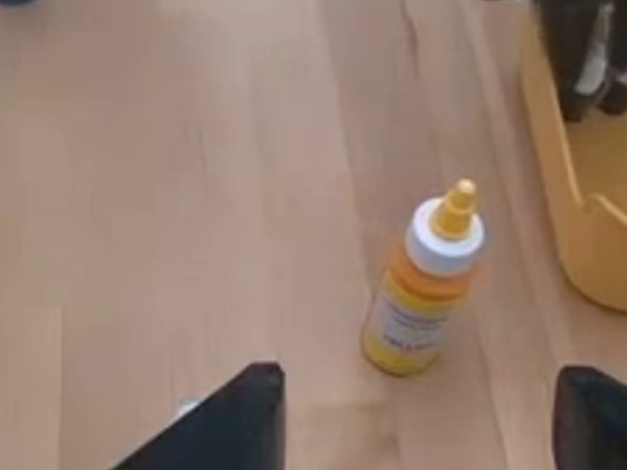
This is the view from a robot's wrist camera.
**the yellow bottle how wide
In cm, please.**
It measures about 3.0 cm.

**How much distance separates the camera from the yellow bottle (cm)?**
34.5 cm or so.

